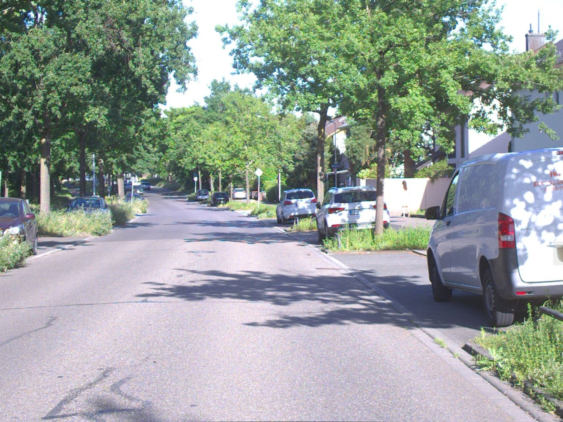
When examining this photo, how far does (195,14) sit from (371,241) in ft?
65.3

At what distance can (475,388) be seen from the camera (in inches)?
369

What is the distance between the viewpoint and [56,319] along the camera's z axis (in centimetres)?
1473

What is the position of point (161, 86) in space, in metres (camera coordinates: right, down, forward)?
(-4.24, -4.37, 42.57)

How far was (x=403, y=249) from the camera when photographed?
28.8 m

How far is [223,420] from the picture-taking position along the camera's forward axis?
8.02 metres

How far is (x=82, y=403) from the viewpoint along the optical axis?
866 cm

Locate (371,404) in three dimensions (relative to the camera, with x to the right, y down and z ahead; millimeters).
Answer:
(648, 1389, 8686)

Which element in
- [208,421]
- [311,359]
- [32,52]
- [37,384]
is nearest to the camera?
[208,421]

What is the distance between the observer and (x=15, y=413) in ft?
26.9

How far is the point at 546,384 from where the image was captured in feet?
28.9

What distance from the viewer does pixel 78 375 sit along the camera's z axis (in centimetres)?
992

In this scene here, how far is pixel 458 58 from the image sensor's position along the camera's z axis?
25964mm

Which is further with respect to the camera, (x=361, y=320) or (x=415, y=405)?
(x=361, y=320)

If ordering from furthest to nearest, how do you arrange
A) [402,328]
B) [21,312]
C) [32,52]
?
[32,52], [21,312], [402,328]

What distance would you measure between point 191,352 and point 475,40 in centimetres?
1920

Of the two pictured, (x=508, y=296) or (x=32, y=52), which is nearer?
(x=508, y=296)

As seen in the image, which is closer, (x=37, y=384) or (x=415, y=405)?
(x=415, y=405)

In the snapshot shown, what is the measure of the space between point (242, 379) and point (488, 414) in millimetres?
2195

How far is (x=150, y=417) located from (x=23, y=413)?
90 centimetres

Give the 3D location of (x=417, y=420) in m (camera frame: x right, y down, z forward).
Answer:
(0.91, 1.40, 8.09)

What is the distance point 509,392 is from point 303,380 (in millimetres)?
1646

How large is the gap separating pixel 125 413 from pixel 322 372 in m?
2.39
